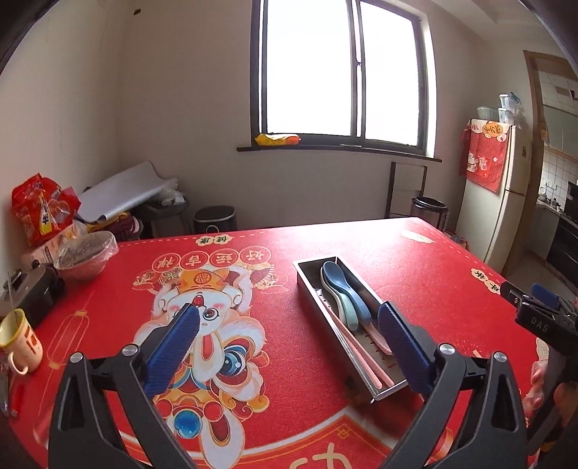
Operator: What's the range from the camera to the dark blue spoon located at x=341, y=284 (cm)?
Robot: 37.3
Operator: How far from the camera would you say the red tablecloth located at x=426, y=267 is (cm)?
Robot: 45.0
Operator: Is the spot at pixel x=192, y=157 at less than 150 cm from the camera?
Robot: Yes.
Operator: I want to know how far the spot at pixel x=132, y=269 is from the camera. I need it in cm.
Robot: 44.3
Operator: Does the spot at pixel x=320, y=156 sit beyond the 300 cm mark from the camera?
Robot: No.
